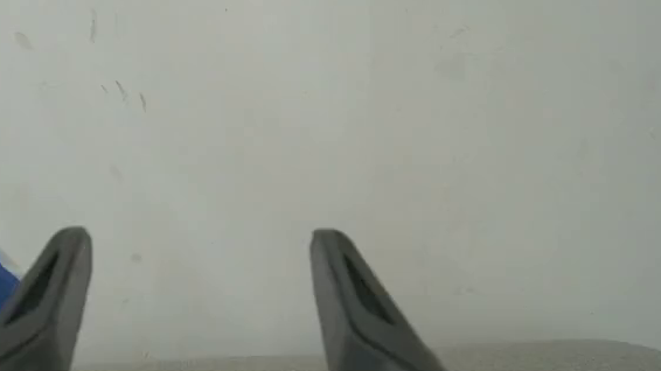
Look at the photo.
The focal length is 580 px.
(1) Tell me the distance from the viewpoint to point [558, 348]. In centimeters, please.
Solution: Estimated at 47.9 cm.
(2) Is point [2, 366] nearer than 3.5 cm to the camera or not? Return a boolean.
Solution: false
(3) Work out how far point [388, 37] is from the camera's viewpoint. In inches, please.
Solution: The camera is 18.7 in from point [388, 37].
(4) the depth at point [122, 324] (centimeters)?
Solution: Roughly 52.3 cm from the viewpoint.
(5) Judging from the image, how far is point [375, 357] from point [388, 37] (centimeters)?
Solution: roughly 42.2 cm
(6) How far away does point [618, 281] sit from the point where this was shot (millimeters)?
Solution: Close to 574 mm.
